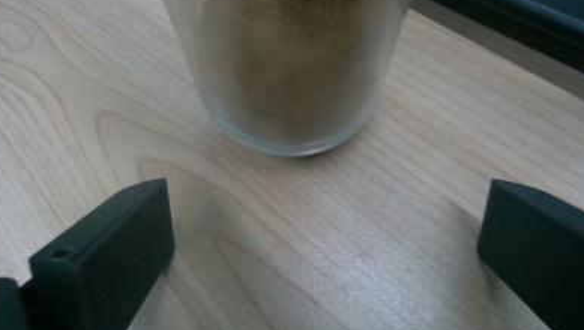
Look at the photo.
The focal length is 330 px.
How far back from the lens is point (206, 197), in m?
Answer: The depth is 0.09 m.
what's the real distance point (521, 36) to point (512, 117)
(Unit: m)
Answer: About 0.03 m, straight-line.
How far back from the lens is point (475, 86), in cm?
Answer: Its depth is about 10 cm.
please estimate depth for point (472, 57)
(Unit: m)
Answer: About 0.11 m.
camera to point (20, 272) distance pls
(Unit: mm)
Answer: I'd estimate 77 mm.
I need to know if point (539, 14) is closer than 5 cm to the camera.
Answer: no
